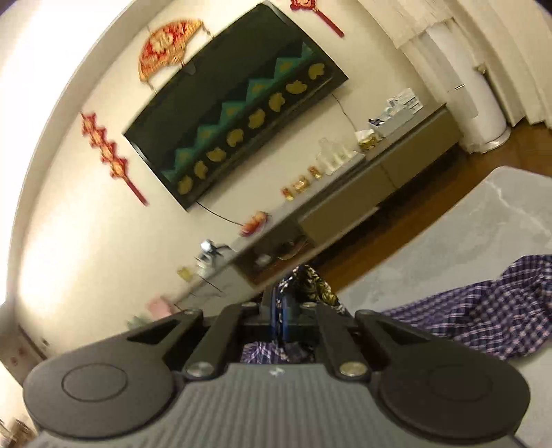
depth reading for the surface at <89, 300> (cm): 238
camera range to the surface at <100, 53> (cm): 136
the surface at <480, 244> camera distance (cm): 27
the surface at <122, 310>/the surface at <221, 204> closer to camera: surface at <221, 204>
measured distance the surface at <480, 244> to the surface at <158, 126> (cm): 200
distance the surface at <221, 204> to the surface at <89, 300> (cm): 208
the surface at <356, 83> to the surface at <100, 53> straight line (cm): 213
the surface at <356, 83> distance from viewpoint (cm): 159
